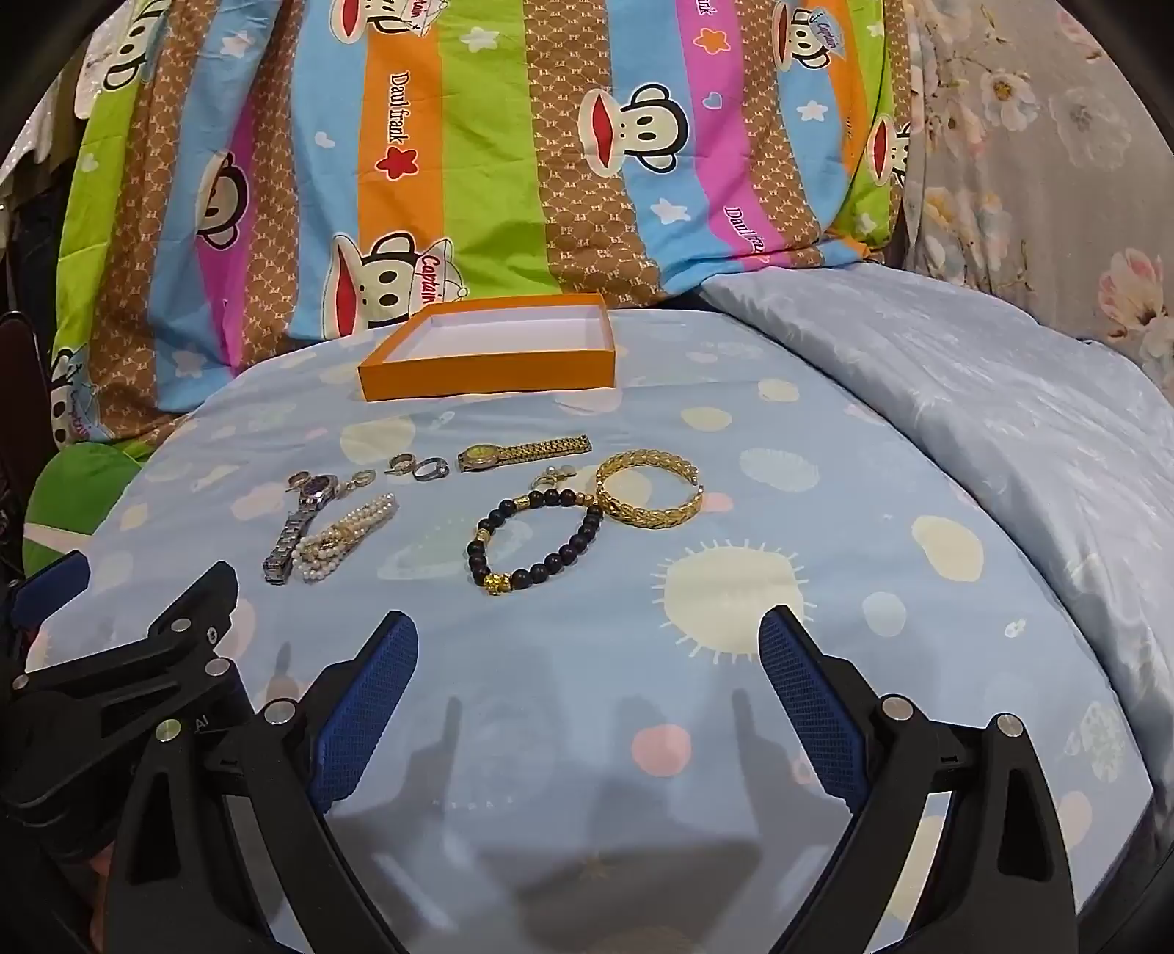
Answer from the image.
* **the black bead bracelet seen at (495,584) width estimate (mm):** 66
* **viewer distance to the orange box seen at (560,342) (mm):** 434
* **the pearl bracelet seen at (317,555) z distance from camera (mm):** 194
